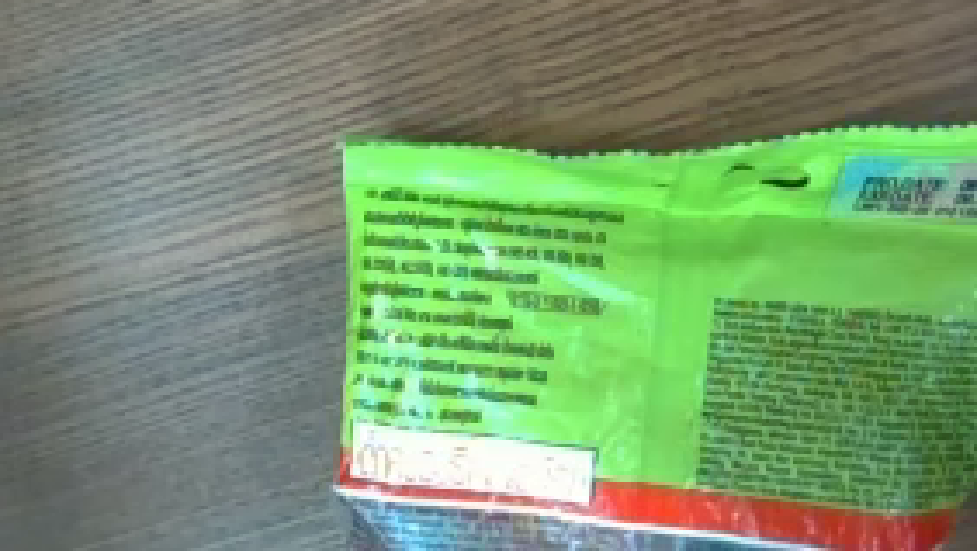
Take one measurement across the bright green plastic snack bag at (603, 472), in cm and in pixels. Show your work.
Real size ≈ 12.3 cm
Opposite edges: (341, 458), (964, 493)
Apparent size = √((964 − 341)² + (493 − 458)²) = 624 px
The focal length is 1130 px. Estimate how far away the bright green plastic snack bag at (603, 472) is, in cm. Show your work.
Depth = focal length × real size / apparent size = 1130 × 12.3 / 624 = 22.3 cm
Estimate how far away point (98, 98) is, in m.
0.260
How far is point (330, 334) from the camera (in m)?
0.260
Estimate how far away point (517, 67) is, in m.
0.247
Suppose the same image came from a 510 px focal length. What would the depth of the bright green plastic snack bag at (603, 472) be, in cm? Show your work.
Depth = focal length × real size / apparent size = 510 × 12.3 / 624 = 10.1 cm
